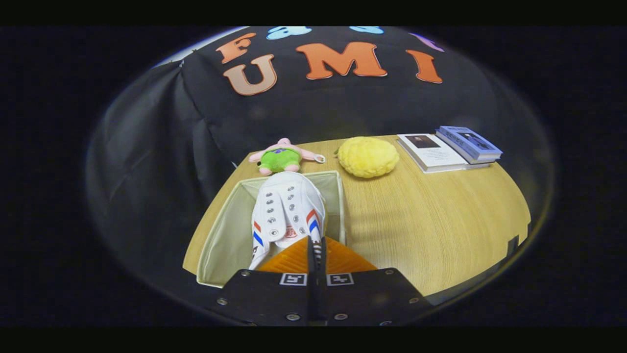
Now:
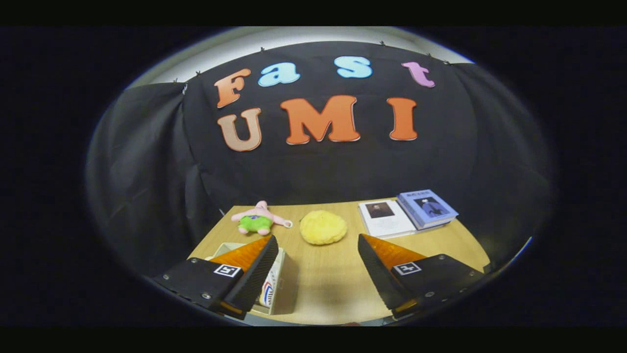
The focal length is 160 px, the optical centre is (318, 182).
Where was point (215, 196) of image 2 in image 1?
[226, 149]
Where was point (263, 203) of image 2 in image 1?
[285, 139]
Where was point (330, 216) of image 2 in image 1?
[376, 140]
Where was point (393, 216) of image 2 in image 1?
[439, 148]
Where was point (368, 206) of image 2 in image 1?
[408, 137]
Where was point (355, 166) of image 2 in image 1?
[385, 98]
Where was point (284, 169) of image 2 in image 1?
[306, 103]
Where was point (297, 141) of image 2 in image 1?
[318, 76]
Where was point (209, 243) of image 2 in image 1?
[225, 195]
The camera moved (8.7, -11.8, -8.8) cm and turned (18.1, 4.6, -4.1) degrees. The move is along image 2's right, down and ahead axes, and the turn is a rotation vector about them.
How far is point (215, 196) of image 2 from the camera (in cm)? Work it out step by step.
Match in image 1: (226, 149)
Lens distortion: too large to triangulate
Estimated depth ≈ 93.6 cm
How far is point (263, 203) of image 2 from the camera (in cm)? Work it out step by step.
Match in image 1: (285, 139)
Lens distortion: too large to triangulate
Estimated depth ≈ 72.0 cm
